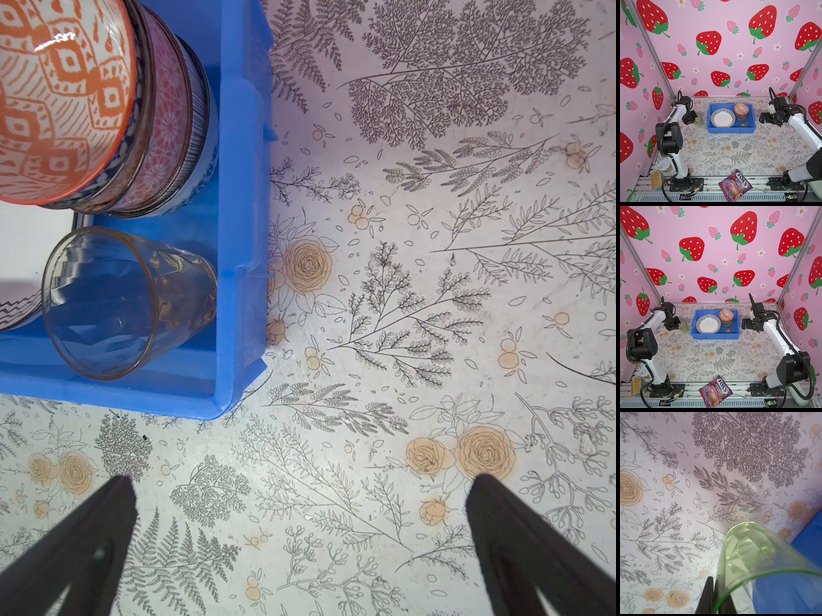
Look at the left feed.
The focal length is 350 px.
the blue plastic bin at (236, 214) lateral displacement from the gripper axis ... left by 32mm
the blue plastic bin at (236, 214) offset above or below gripper aim (wrist camera) ... up by 45mm
the blue plastic bin at (236, 214) forward distance from tips along the gripper's pointing direction ... 117mm
